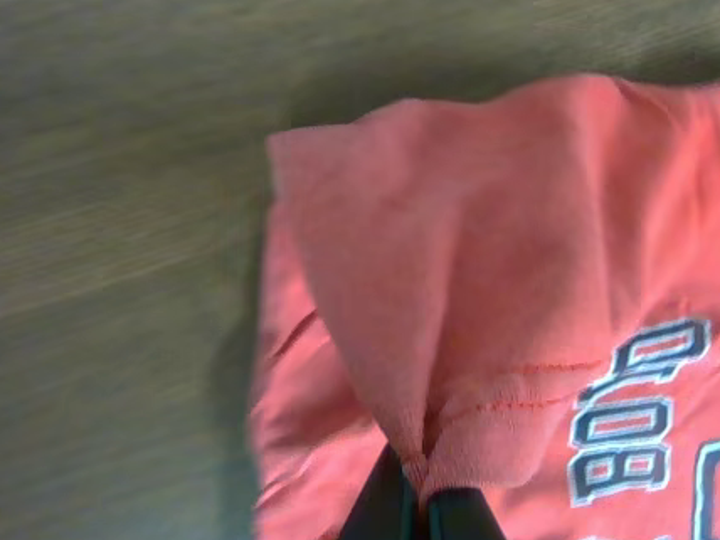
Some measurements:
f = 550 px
Query: Is the spot at (x=584, y=34) nearer than 300 millimeters to the camera or not? (Y/N)
Result: Y
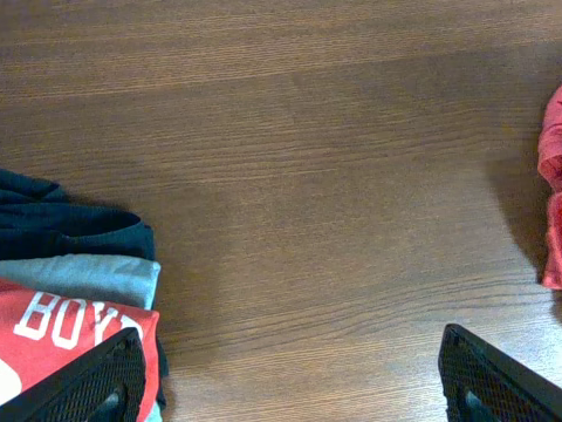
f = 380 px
Query: Is the spot at (x=76, y=303) nearer than 500 millimeters to the camera or not? (Y/N)
Result: Y
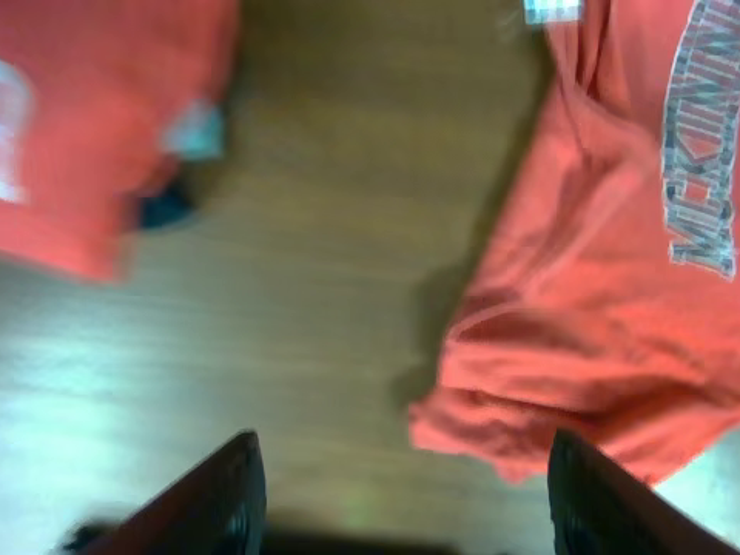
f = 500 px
Query: Is the spot at (x=716, y=84) nearer than 100 millimeters to the camera or not? (Y/N)
Result: N
